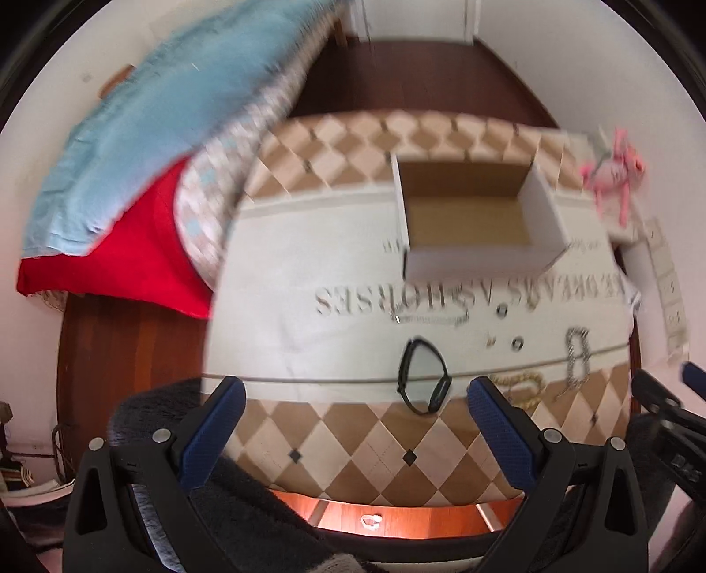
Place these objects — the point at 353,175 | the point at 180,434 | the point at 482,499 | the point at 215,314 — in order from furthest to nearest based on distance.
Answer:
1. the point at 353,175
2. the point at 215,314
3. the point at 482,499
4. the point at 180,434

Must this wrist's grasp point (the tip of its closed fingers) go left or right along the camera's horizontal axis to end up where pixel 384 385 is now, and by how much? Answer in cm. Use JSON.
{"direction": "right", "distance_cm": 3.1}

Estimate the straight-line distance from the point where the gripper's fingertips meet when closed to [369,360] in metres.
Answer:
0.149

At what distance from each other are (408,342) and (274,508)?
0.774 ft

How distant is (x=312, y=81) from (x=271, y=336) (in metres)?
1.605

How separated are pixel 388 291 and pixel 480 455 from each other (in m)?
0.208

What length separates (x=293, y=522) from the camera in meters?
0.211

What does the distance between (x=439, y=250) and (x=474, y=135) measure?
0.281 meters

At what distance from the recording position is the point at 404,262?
0.857ft

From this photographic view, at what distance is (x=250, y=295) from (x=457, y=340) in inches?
9.72

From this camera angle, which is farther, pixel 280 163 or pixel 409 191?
pixel 280 163

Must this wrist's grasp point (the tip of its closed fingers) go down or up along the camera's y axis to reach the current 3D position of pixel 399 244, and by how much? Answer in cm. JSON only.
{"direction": "up", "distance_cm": 9.9}

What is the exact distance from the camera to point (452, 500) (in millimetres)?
216

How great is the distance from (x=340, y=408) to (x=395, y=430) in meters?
0.060

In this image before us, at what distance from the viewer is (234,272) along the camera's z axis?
1.089ft

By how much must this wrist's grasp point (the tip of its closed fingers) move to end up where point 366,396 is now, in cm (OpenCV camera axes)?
(1.2, 6.4, 13.5)

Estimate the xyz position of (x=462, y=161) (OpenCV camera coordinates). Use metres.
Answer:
(0.124, -0.158, 0.264)

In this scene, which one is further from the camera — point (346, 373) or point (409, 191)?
point (409, 191)

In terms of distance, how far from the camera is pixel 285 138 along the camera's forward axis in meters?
0.403

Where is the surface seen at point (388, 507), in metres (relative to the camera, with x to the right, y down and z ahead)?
(0.036, 0.222, 0.226)

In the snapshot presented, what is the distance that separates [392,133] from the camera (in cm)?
37.2

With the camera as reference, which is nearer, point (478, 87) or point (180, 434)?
point (180, 434)

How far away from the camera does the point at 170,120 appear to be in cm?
29.9

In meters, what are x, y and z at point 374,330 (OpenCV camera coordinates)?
(0.021, 0.033, 0.285)

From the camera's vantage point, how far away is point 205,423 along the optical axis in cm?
7.3

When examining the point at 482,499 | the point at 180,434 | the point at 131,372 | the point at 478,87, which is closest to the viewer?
the point at 180,434

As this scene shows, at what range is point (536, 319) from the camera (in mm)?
261
